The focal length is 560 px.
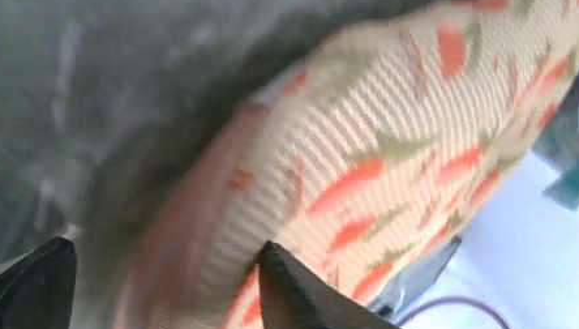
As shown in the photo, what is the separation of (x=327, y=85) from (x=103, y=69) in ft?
0.192

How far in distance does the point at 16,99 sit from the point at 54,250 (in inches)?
1.43

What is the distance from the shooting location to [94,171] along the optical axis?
0.468 ft

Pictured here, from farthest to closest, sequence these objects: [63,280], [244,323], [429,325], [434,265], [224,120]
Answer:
[429,325] → [434,265] → [224,120] → [244,323] → [63,280]

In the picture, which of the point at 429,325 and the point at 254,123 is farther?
the point at 429,325

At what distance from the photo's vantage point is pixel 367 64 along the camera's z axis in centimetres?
16.1

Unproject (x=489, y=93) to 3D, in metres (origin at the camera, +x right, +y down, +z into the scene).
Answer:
(0.068, -0.024, 0.211)

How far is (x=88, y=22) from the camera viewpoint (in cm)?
11.6

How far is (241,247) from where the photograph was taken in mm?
139

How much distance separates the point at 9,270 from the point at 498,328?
0.763 metres

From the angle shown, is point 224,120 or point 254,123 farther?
point 224,120

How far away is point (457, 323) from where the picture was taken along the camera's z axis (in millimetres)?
808

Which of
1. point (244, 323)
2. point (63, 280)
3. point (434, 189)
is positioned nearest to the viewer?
point (63, 280)

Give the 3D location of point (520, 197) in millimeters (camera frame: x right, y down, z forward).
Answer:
(267, 40, 716)

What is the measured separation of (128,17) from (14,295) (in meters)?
0.065

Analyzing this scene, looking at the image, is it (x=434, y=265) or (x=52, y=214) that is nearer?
(x=52, y=214)

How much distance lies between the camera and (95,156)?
140mm

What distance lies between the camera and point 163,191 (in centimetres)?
17.4

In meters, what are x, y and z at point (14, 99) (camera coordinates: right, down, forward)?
(-0.058, -0.014, 0.111)

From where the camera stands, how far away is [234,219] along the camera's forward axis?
0.448 ft

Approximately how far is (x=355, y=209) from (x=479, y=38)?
72mm

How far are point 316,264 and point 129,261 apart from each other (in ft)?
0.200

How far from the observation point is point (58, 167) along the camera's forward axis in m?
0.131
